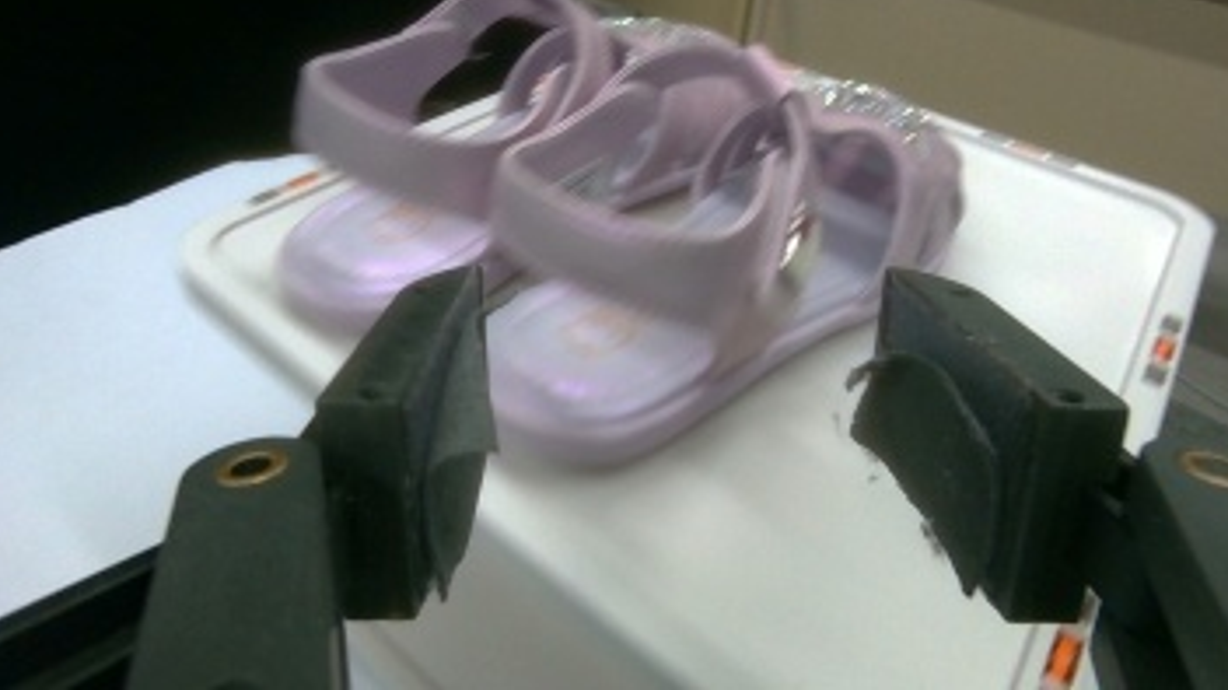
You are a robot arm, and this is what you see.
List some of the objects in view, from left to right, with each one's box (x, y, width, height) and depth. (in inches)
- white plastic box: [185, 119, 1029, 571]; 6.0 in
- purple sandal: [486, 46, 476, 416]; 7.0 in

